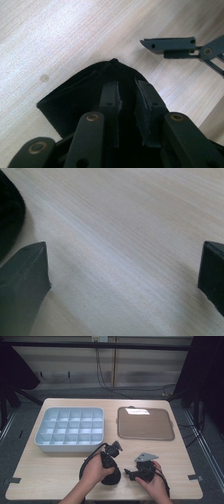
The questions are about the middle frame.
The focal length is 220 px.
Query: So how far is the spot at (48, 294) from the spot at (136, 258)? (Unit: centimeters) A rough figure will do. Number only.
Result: 5
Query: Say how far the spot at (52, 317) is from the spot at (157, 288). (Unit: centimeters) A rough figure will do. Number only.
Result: 5
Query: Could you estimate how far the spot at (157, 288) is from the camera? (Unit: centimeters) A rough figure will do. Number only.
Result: 11
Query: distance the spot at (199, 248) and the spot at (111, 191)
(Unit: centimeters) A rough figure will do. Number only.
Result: 6
